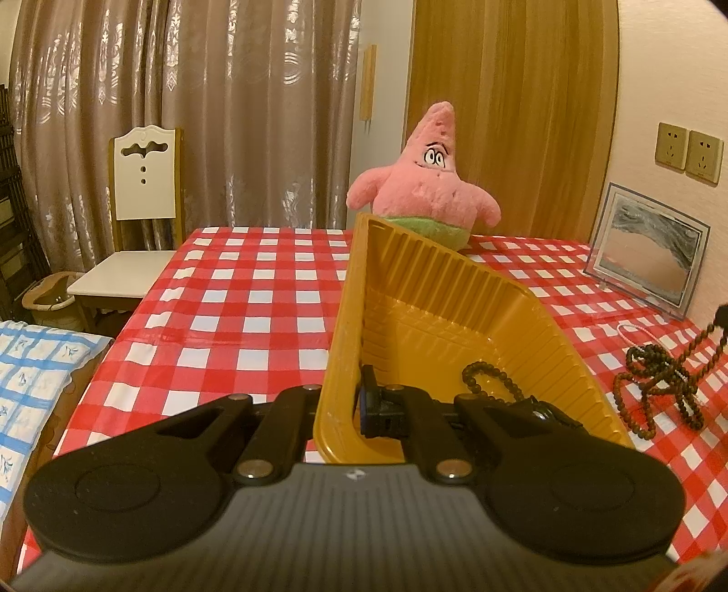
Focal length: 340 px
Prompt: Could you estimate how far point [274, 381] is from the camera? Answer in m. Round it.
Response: about 0.26 metres

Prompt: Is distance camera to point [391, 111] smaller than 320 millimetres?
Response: no

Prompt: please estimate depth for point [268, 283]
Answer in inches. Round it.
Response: about 16 inches

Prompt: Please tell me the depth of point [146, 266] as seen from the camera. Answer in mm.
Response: about 1129 millimetres

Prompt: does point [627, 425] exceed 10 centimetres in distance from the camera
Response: yes

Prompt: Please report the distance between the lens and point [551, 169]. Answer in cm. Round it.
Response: about 58 centimetres

